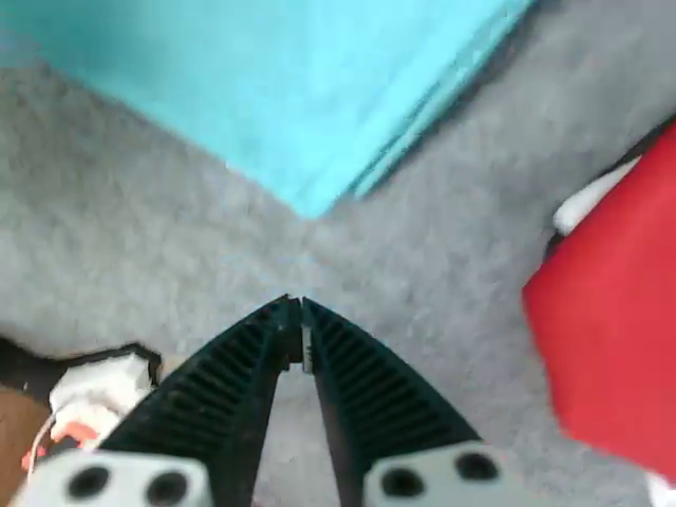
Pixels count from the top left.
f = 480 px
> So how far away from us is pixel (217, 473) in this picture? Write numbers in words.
Seventy-eight millimetres.
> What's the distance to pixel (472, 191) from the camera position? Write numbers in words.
One hundred eighty millimetres.
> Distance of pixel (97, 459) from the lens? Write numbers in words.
Seventy-seven millimetres.
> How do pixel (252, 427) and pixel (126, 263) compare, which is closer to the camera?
Pixel (252, 427).
